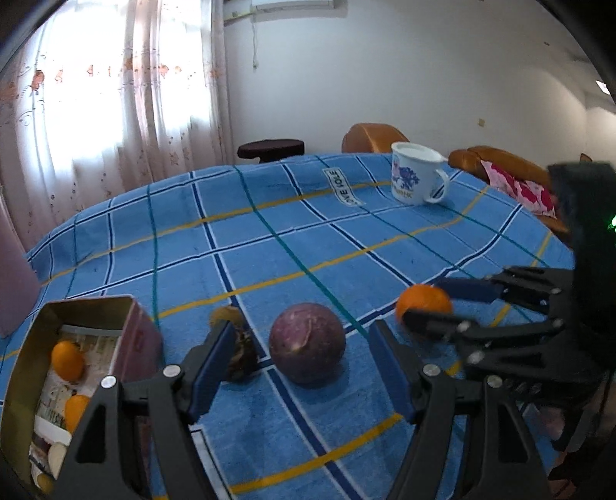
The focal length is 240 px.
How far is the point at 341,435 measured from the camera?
11.3cm

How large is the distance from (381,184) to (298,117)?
2.144 metres

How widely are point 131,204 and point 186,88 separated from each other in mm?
1751

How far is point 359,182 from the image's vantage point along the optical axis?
0.404 meters

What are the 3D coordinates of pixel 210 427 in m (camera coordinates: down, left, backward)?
(0.104, 0.058, -0.114)

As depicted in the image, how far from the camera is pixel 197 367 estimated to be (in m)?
0.076

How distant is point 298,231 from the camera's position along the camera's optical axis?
298 millimetres

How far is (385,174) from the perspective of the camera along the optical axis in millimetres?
427

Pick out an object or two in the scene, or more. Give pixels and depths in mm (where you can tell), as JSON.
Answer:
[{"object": "dark stool", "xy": [270, 149], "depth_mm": 1801}, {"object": "round purple fruit", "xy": [307, 342], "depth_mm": 121}, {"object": "metal tin", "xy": [23, 369]}, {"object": "dark shrivelled fruit", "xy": [243, 352], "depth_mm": 140}]

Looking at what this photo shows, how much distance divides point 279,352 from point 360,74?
8.496 ft

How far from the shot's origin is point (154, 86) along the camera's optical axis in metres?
0.930

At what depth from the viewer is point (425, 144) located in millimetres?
2091

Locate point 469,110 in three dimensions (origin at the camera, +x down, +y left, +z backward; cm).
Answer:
(-173.8, -192.0, -172.4)

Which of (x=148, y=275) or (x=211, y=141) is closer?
(x=148, y=275)

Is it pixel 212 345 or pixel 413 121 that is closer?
pixel 212 345

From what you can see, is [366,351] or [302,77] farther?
[302,77]

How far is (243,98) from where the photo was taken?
1.960m

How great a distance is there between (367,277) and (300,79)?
96.45 inches
